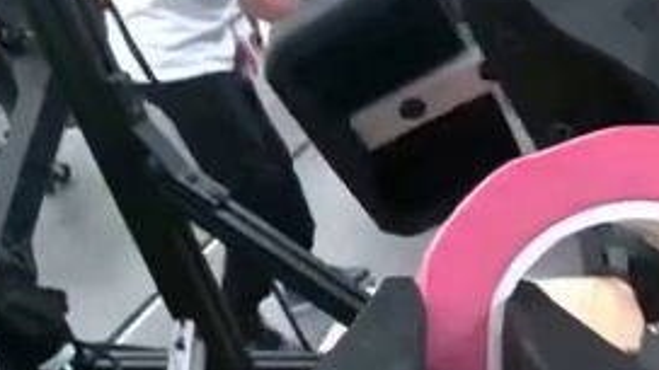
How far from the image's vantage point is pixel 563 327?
8.7 cm

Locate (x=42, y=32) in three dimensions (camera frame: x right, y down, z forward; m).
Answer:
(-0.179, -0.096, 0.510)

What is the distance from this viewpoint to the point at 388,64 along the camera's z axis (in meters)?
0.18

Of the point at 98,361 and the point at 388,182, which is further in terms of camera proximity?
the point at 98,361

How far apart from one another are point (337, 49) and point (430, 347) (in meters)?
0.10

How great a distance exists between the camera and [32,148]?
63.6cm

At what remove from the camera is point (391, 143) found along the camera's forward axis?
7.44 inches

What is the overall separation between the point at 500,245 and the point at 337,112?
8.6 centimetres

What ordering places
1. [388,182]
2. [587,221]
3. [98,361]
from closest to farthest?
[587,221], [388,182], [98,361]

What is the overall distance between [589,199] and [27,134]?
59.4cm

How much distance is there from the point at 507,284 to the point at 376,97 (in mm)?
87

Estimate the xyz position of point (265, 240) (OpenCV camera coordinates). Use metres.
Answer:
(-0.043, 0.039, 0.553)

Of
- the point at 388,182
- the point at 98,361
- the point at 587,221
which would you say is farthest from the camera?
the point at 98,361

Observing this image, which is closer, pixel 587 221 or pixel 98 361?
pixel 587 221

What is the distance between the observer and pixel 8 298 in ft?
2.25

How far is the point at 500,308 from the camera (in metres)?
0.10

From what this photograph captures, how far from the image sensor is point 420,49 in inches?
7.01

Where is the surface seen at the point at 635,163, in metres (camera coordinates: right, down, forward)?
(0.041, -0.003, 0.102)

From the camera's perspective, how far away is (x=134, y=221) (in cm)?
54.5

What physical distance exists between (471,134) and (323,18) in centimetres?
4.4

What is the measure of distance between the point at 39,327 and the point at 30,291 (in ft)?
0.11

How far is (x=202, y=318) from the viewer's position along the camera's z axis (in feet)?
1.88
